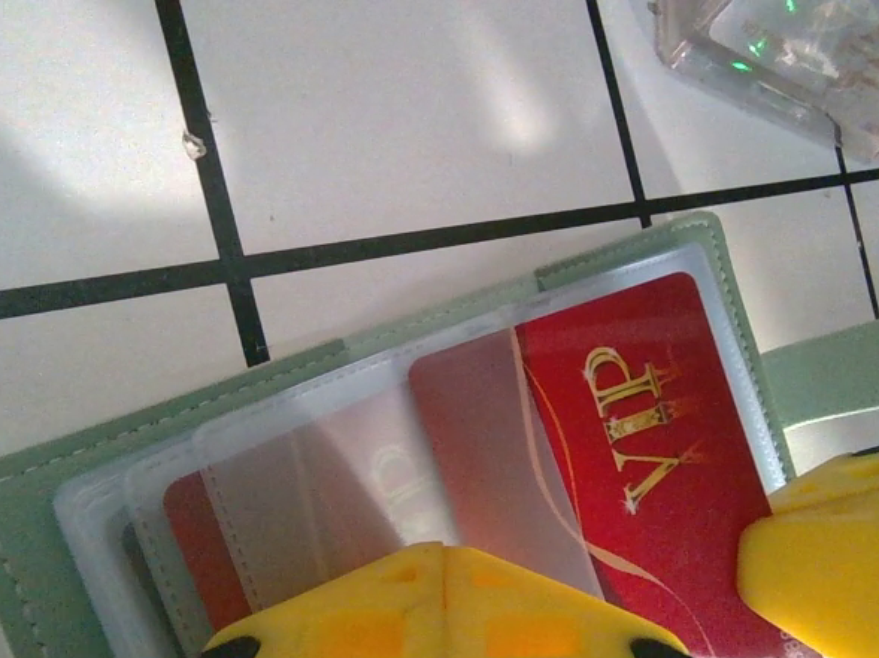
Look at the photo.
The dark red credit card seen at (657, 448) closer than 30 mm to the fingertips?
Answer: No
